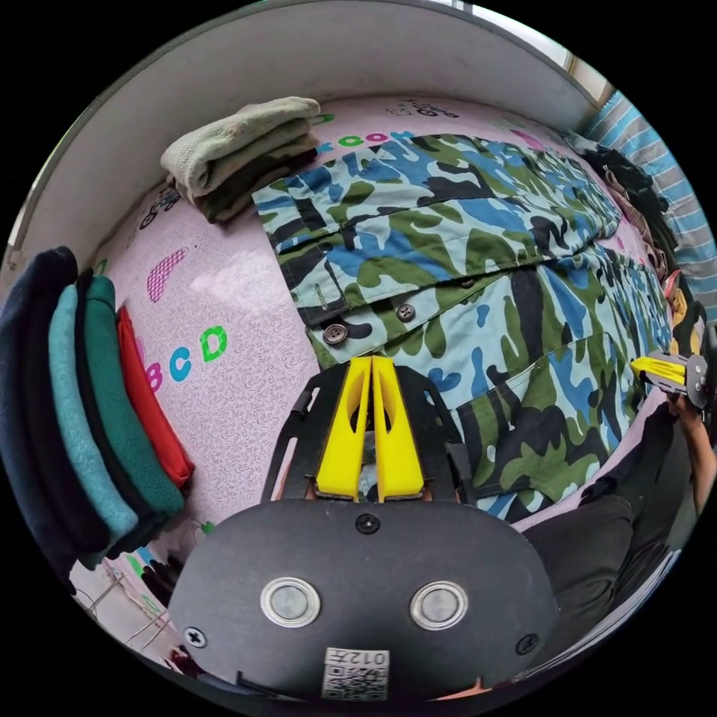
- How far is it from pixel [539, 392] over to pixel [529, 425]? Answer in cm. No need to be exact. Reply in plain English.
- Around 4cm.
- depth check: pixel [259, 221] beyond pixel [538, 359]?
- Yes
- Say the depth of pixel [208, 413]. Answer in cm. No need to be exact. Reply in plain English.
- About 21cm.
- Depth reading at pixel [529, 425]? Answer in cm. No need to be exact. Reply in plain English.
- About 18cm.
- camera to pixel [539, 392] distance pls
Answer in cm. No need to be exact. Reply in plain English.
- 18cm from the camera.
- Compute the depth of pixel [468, 411] in camera coordinates. Answer in cm. No need to be exact. Reply in plain English.
- 18cm from the camera.
